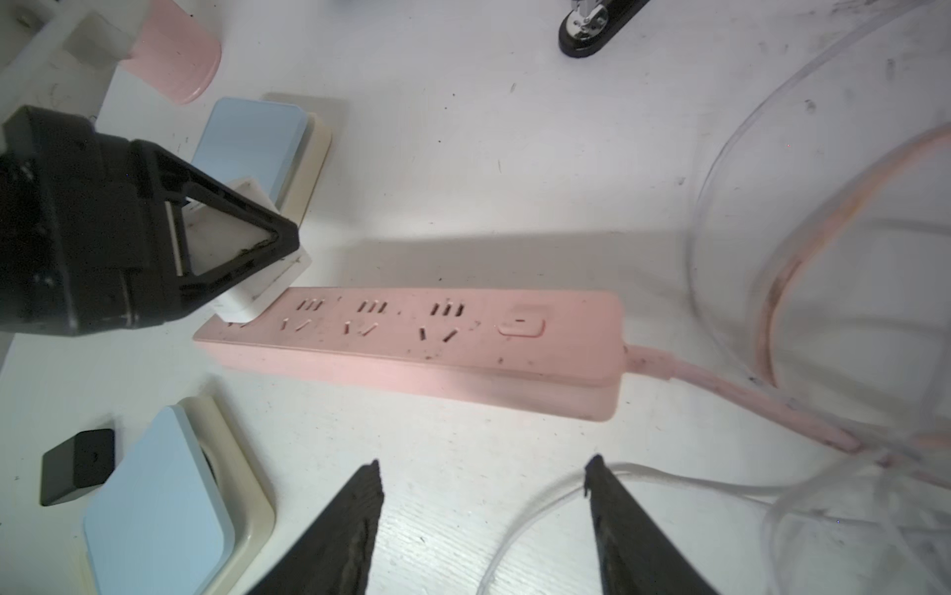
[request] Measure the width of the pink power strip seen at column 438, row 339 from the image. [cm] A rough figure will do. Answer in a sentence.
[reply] The pink power strip seen at column 438, row 339 measures 5 cm across.
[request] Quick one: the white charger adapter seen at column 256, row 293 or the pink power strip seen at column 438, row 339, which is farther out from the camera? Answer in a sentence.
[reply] Of the pink power strip seen at column 438, row 339 and the white charger adapter seen at column 256, row 293, the camera is farther from the white charger adapter.
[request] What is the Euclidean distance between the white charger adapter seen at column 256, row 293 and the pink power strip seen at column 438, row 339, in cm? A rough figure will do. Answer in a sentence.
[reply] The vector from the white charger adapter seen at column 256, row 293 to the pink power strip seen at column 438, row 339 has a length of 11 cm.
